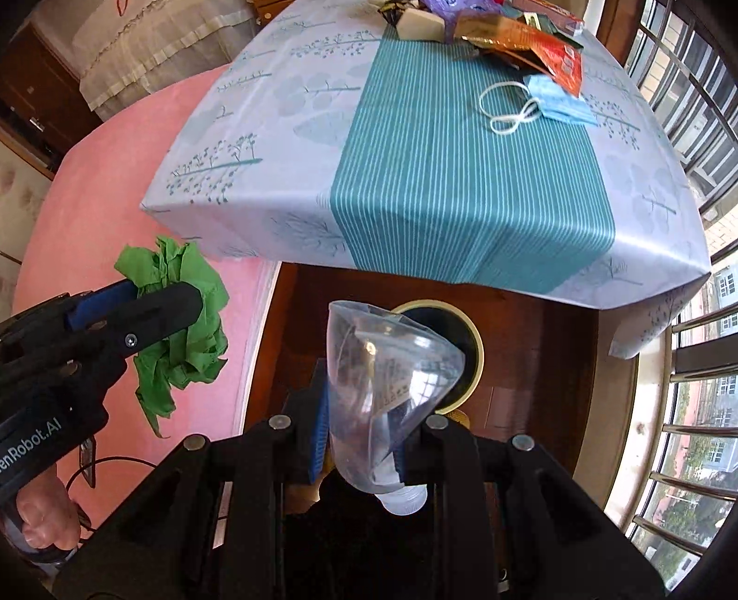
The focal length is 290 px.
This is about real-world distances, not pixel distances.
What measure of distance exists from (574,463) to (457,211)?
36.08 inches

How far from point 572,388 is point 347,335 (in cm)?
91.9

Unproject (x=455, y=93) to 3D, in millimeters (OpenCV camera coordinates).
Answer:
(85, -196, 214)

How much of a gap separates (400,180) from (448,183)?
3.6cm

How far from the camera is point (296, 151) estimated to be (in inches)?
8.67

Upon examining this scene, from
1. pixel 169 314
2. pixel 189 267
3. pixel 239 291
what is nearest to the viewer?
pixel 169 314

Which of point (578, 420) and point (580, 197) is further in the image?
point (578, 420)

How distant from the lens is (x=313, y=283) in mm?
874

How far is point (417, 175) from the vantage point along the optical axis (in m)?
0.196

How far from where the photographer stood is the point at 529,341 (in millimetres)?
755

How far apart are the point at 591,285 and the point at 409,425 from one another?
0.267 metres

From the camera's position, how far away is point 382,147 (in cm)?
20.7

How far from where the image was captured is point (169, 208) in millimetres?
242

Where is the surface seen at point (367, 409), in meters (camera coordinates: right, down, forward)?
(0.000, 0.032, 0.079)

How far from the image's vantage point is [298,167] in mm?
215

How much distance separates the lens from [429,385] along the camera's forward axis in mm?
80

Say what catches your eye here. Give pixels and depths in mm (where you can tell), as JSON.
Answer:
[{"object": "squashed clear plastic bottle", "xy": [386, 388]}, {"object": "round yellow-rimmed bin", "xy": [466, 341], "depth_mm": 615}]
